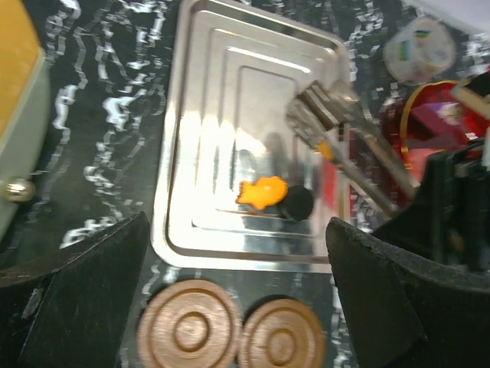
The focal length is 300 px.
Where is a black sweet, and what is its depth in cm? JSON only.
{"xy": [296, 203], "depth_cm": 37.9}
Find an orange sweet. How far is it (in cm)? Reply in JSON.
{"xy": [262, 192], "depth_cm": 36.2}
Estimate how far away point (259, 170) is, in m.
0.38
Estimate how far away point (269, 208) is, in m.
0.38
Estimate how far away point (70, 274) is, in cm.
8.3
